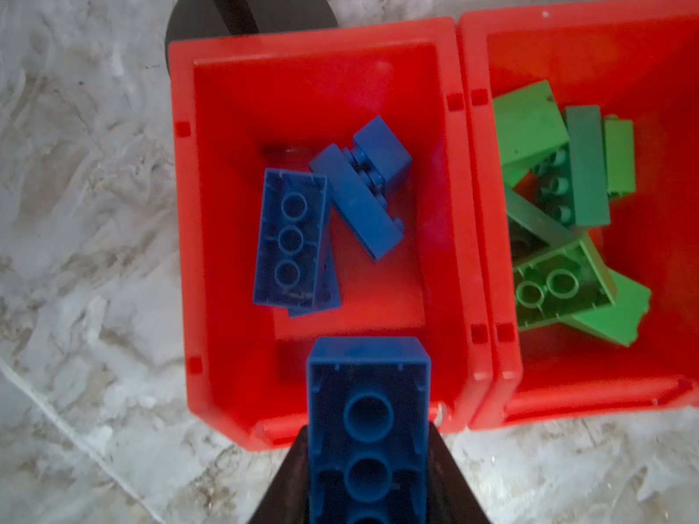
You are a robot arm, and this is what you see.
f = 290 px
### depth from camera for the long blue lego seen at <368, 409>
It's roughly 79 mm from the lens.

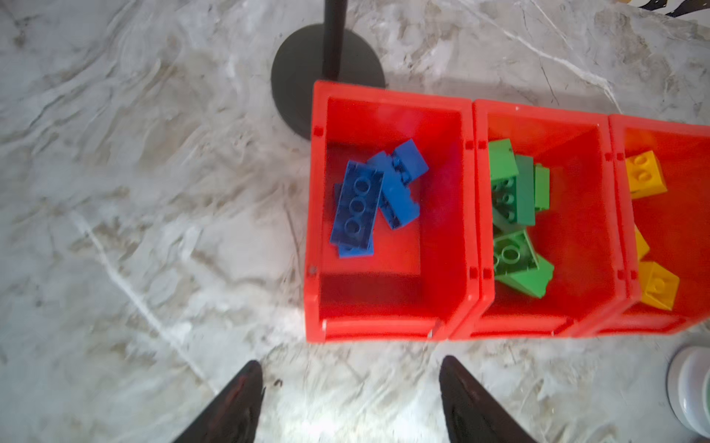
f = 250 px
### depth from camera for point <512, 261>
It's roughly 210 mm from the lens.

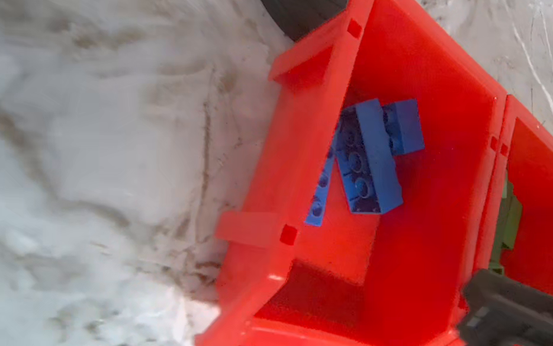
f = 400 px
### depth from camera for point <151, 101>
It's roughly 214 mm from the lens.

